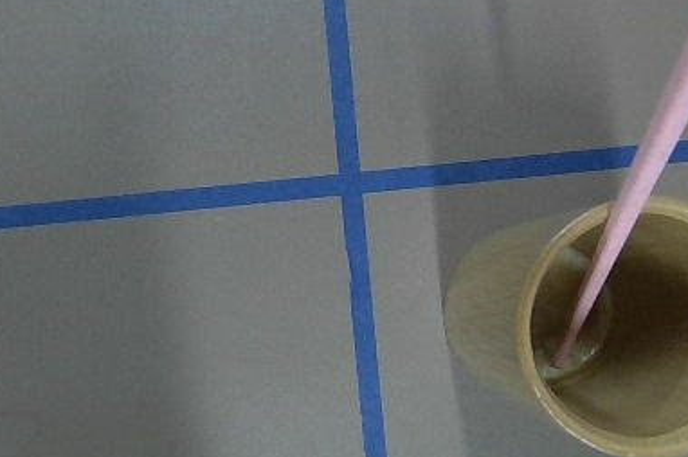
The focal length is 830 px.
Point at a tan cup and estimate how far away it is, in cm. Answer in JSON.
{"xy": [674, 358], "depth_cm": 30.8}
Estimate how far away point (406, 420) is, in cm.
38.4
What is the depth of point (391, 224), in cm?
38.3
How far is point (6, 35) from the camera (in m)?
0.380
